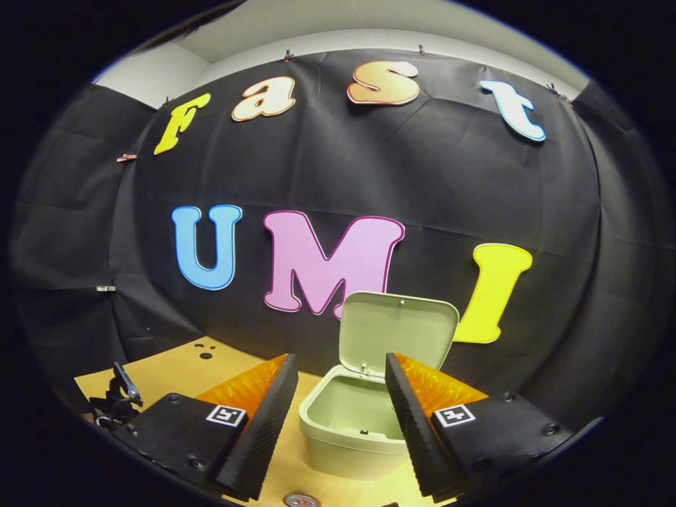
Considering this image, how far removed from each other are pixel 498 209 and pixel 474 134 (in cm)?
21.8

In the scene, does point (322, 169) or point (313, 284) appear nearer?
point (322, 169)

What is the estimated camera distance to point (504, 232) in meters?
0.411

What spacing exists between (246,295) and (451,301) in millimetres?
563

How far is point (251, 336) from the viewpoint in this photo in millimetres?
706

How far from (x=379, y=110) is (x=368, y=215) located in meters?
0.314

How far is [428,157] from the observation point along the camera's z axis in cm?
44.2

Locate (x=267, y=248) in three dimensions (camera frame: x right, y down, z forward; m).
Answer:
(-0.182, -0.016, 0.570)

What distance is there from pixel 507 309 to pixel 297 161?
67.3 cm

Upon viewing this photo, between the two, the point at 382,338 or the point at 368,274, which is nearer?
the point at 382,338

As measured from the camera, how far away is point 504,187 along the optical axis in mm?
397

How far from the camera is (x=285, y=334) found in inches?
25.29

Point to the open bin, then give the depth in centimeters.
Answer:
(351, 419), 40.3 centimeters

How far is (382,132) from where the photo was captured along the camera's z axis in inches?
18.16

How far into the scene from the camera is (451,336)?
11.99 inches

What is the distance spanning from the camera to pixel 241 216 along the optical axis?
572 mm

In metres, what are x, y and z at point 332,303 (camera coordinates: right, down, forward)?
(-0.013, 0.142, 0.553)

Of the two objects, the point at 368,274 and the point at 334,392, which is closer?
the point at 334,392
